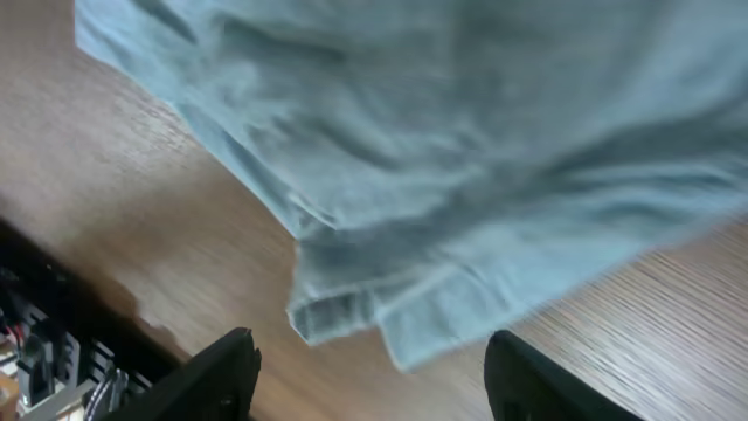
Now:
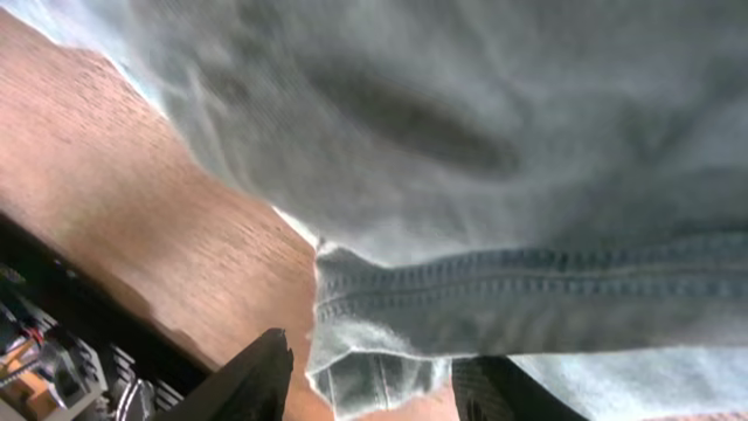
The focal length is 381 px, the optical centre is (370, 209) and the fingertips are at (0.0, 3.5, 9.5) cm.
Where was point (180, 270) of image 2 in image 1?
[177, 268]
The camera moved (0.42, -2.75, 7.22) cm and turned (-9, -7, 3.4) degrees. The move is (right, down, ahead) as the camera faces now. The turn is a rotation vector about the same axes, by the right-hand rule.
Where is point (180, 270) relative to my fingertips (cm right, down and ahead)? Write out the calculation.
In image 1: (177, 268)
Lens distortion: small
Without the rotation = (177, 268) rotated by (9, 7, -3.4) degrees = (236, 215)
Parallax in x = 236 - 180 = 56 px
Pixels from centre = 236 - 370 = -134 px
Depth = (focal length × move right - pixels from centre × move ahead) / parallax = (381 × 0.42 - (-134) × 7.22) / 56 = (160.02 - (-967.48)) / 56 = 1127.5 / 56 = 20.1 cm
Right of the camera = (x - centre x) × depth / focal length = (180 - 370) × 20.1 / 381 = -10.0 cm
Down from the camera = (y - centre y) × depth / focal length = (270 - 209) × 20.1 / 381 = 3.2 cm
Offset = (right, down, depth) - fingertips = (-10.0, 3.2, 20.1) - (0.0, 3.5, 9.5) = (-10.0, -0.3, 10.6) cm
Between the fingers? no
